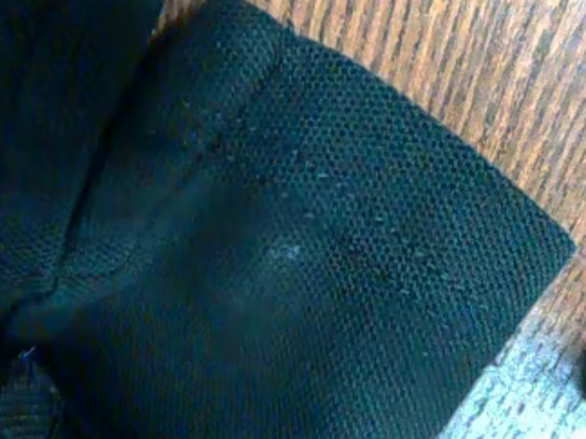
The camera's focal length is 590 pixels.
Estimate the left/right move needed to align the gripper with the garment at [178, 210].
The lateral offset of the garment at [178, 210] from the gripper fingertips is 0.020 m left.
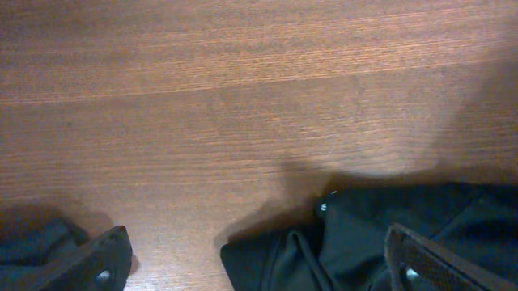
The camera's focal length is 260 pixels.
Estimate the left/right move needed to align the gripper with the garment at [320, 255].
The lateral offset of the garment at [320, 255] from the gripper fingertips is 0.062 m right.
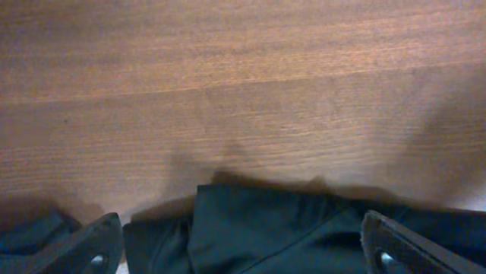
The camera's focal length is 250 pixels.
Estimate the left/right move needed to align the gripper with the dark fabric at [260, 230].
The lateral offset of the dark fabric at [260, 230] from the gripper fingertips is 0.018 m right.
